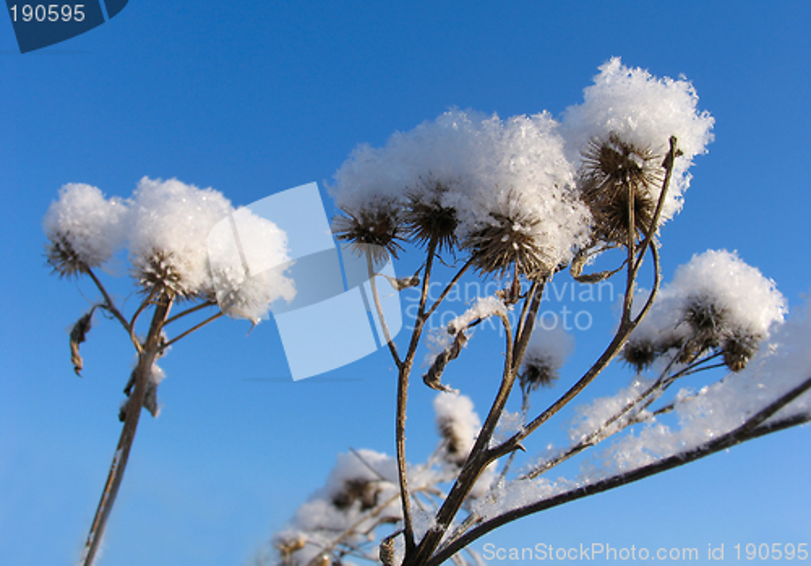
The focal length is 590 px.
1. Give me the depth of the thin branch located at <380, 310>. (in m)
~0.180 metres
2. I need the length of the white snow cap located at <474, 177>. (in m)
~0.072 metres
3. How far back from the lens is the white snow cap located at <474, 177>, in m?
~0.172 metres
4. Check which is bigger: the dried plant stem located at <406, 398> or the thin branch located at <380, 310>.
the dried plant stem
